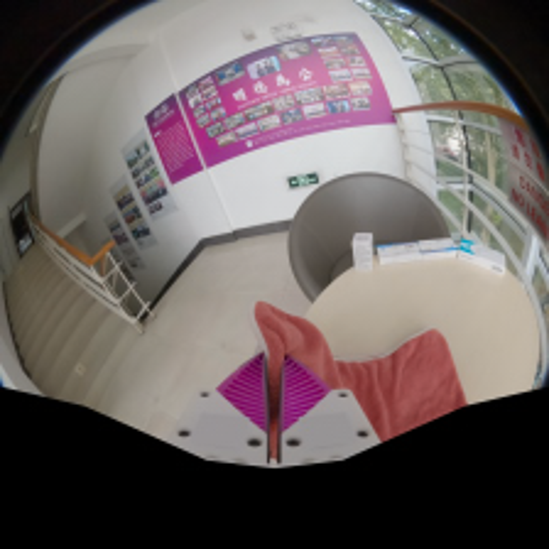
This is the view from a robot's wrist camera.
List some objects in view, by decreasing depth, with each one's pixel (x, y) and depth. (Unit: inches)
purple wall poster: [131, 256]; 154.0 in
purple wall poster: [121, 192]; 112.7 in
purple wall poster: [150, 187]; 105.0 in
green exit sign: [302, 180]; 84.8 in
purple wall poster: [167, 128]; 78.8 in
gray round chair: [390, 209]; 37.2 in
white toothpaste box: [405, 251]; 17.6 in
white small box: [361, 243]; 17.4 in
white toothpaste box: [437, 248]; 16.1 in

